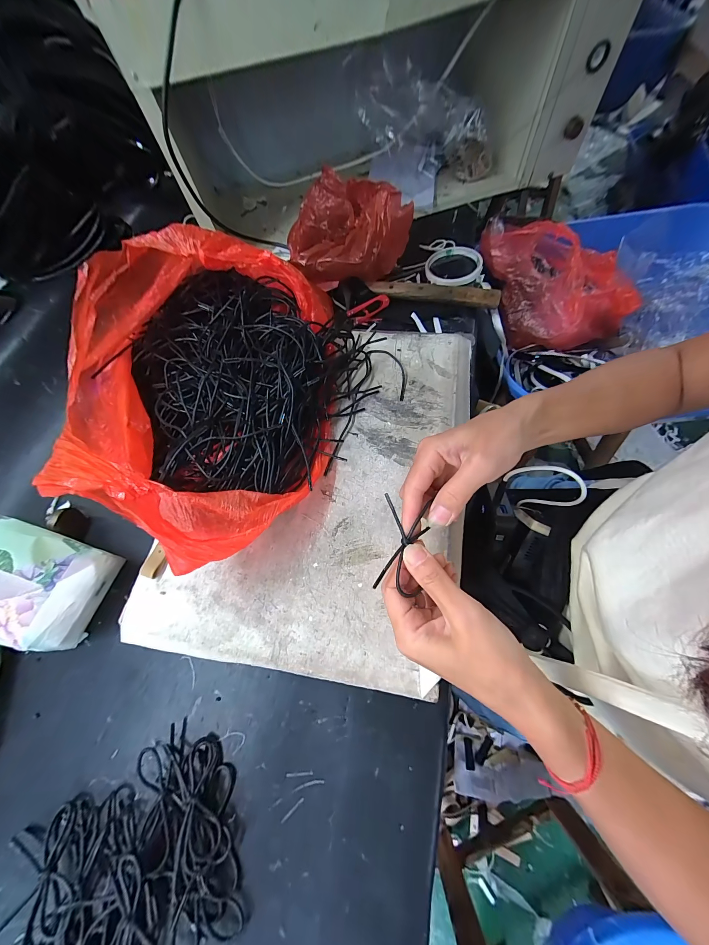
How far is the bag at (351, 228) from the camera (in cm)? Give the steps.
Endpoints: (373, 181), (325, 290)
Real span ≈ 18.1 cm
Apparent span = √((373 − 325)² + (290 − 181)²) = 119 px
Focal length ≈ 300 px
Distance from the camera = focal length × real span ÷ apparent span = 300 × 18.1 ÷ 119 = 45.6 cm
